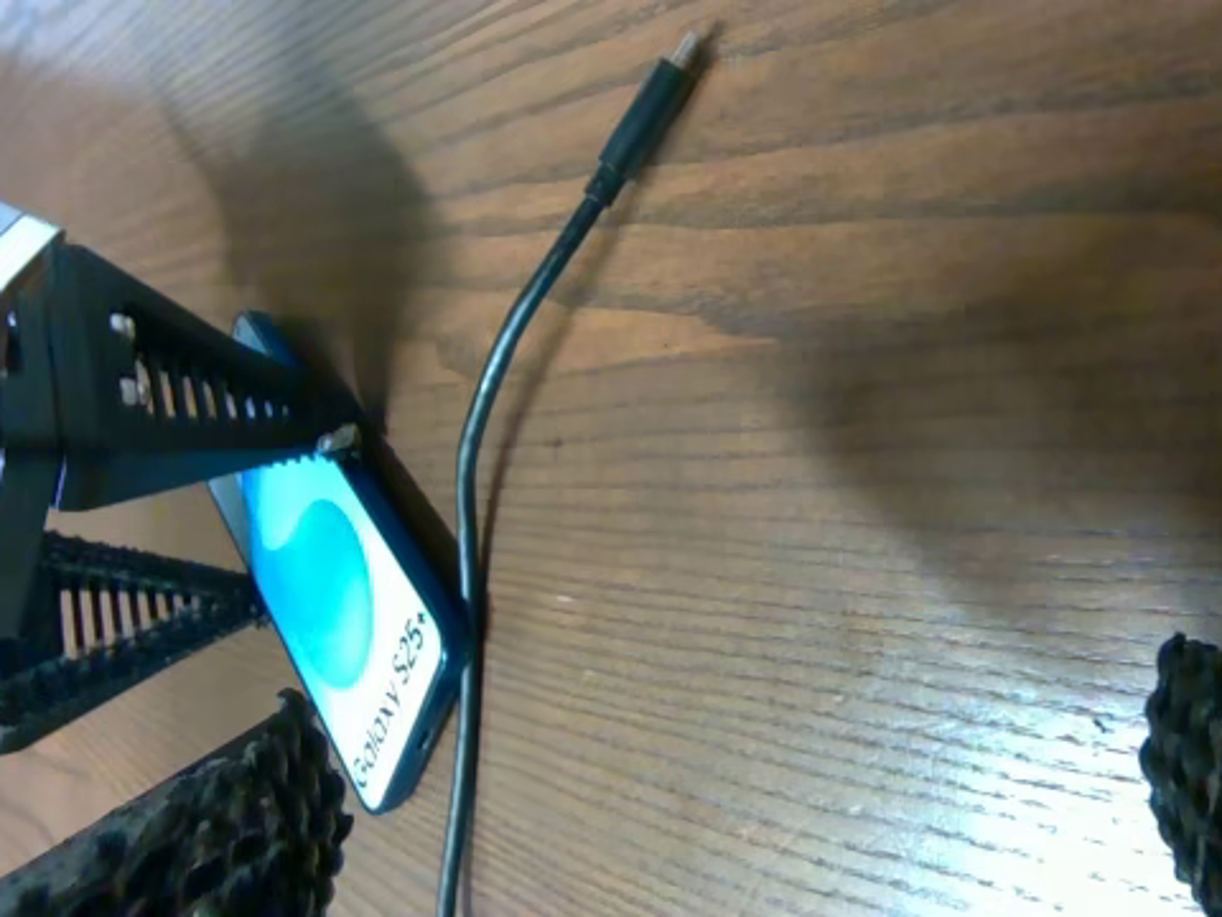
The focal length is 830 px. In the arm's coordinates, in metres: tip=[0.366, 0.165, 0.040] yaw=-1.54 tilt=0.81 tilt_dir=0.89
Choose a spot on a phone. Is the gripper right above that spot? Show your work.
Phone: pixel (367, 612)
Going straight down, the gripper lands at: (913, 684)
Gap right in the picture ≈ -0.155 m
Gap up in the picture ≈ 0.000 m
Picture right, in the arm's axes = (cos(yaw), sin(yaw)) = (cos(-1.54), sin(-1.54)) = (0.031, -1.000)
Picture up, in the arm's axes = (-sin(yaw), cos(yaw)) = (1.000, 0.031)
Move = gap right × picture right + gap up × picture up = -0.155 × (0.031, -1.000) + 0.000 × (1.000, 0.031) = (-0.005, 0.155) m
Target = tip + move = (0.366, 0.165) + (-0.005, 0.155) = (0.361, 0.320) m
Distance to move = √((-0.005)² + 0.155²) = 0.155 m
Lined up (within 0.02 m)? 0.155 ≥ 0.02, so no
